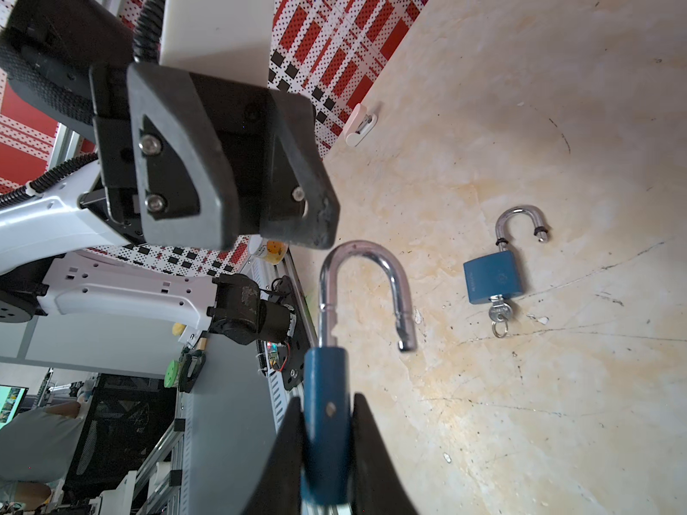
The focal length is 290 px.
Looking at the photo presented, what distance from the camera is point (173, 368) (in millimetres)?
759

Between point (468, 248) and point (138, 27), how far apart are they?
31.4 centimetres

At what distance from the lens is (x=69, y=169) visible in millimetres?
244

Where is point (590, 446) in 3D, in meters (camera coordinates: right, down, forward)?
(0.168, 0.122, 0.214)

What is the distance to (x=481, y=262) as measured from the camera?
0.956 ft

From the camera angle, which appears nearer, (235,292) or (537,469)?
(537,469)

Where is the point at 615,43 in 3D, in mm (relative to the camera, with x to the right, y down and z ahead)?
(249, -185, 282)

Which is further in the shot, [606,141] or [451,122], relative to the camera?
[451,122]

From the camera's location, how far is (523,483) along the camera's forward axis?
0.232 metres

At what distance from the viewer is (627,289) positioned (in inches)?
8.84

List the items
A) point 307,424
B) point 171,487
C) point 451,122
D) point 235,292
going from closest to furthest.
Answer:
point 307,424 < point 451,122 < point 235,292 < point 171,487

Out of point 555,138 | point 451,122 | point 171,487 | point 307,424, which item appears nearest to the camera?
point 307,424

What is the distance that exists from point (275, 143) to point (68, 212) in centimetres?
21.8

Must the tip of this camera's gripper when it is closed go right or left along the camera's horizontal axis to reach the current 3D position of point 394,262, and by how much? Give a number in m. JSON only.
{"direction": "right", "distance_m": 0.026}

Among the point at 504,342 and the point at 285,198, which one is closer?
the point at 285,198

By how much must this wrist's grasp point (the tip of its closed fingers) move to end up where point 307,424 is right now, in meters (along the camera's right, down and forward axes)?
(-0.001, -0.007, -0.018)

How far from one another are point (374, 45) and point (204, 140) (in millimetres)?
649

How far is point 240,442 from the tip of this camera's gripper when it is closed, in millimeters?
531

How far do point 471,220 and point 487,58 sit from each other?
216 millimetres

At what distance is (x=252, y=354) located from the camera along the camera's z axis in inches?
23.07

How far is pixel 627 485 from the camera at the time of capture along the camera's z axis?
19.8cm

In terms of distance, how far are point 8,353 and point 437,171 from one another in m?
1.130

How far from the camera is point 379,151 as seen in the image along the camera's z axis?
0.492m

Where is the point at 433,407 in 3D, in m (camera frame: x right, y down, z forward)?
(0.088, 0.139, 0.297)

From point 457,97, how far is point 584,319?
0.301m

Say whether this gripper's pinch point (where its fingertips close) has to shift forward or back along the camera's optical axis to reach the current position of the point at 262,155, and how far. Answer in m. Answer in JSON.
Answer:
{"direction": "forward", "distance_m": 0.045}

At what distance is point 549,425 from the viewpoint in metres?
0.232
